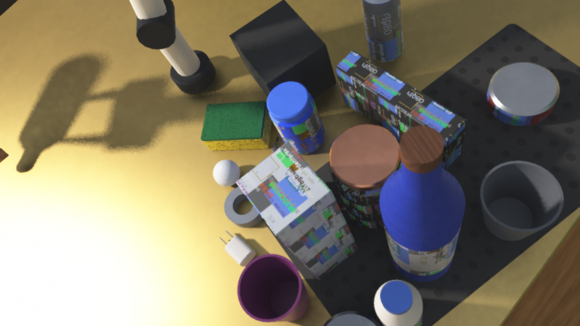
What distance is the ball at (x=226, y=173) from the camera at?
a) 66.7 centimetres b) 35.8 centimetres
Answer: a
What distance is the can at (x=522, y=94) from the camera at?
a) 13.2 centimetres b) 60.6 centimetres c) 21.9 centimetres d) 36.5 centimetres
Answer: b
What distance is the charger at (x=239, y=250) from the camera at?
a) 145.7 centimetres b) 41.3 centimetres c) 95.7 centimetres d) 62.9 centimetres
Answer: d
